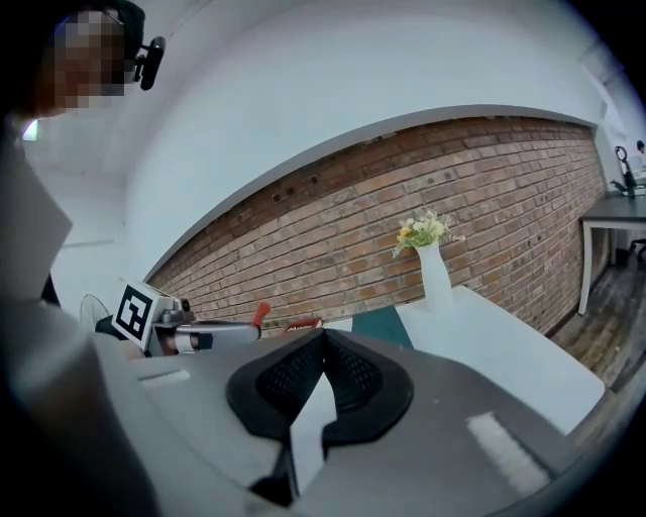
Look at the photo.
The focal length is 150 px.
Estimate depth: the surface at (278, 286). 72.9 cm
Measured from the camera, is the surface at (278, 299) farther than the surface at (353, 275)? Return a boolean. true
From this vantage point, how far off is the surface at (214, 325)? 16.0 cm
I want to know how far the surface at (353, 275) is from the surface at (278, 299). 40.1 cm
At what distance from the camera does the surface at (397, 157) appear? 52.4 cm
What's the camera's distance to the surface at (267, 292)? 75.0 cm
What's the spatial distance between the surface at (214, 325) and the surface at (278, 286)? 58.0 cm
